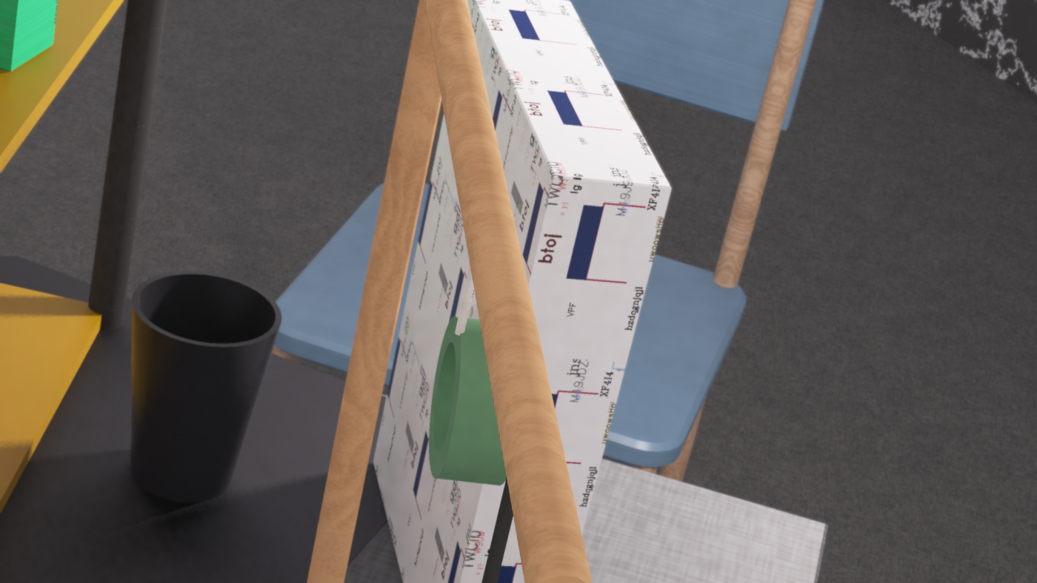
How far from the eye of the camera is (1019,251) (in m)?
3.97

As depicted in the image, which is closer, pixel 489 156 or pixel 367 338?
pixel 489 156

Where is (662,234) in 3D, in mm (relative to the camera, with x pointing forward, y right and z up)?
(3748, 233, 93)

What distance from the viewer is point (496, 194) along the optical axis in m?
0.63

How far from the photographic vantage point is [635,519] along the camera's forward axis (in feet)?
4.00

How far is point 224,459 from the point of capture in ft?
3.76

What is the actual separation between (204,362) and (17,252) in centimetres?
224.3

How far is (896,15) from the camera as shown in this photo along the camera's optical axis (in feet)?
16.15

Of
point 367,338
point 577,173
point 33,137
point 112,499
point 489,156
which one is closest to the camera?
point 489,156

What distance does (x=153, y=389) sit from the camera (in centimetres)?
111.8

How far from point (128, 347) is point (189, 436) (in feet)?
0.52

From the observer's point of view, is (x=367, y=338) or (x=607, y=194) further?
(x=607, y=194)

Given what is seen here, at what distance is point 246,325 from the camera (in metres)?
1.16

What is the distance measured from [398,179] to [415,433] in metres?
0.34

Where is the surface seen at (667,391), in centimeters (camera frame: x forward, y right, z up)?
(234.7, 15.1, -10.2)

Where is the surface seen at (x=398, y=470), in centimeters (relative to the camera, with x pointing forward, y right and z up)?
(115.7, -6.0, -8.9)

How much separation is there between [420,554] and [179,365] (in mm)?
146

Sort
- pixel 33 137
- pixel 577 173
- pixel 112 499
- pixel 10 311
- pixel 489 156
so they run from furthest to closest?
pixel 33 137 → pixel 10 311 → pixel 112 499 → pixel 577 173 → pixel 489 156

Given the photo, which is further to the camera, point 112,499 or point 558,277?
point 112,499

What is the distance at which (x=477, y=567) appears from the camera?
1.02 m

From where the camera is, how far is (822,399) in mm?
3366

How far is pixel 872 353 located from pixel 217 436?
2.49m

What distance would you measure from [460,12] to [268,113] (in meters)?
3.14
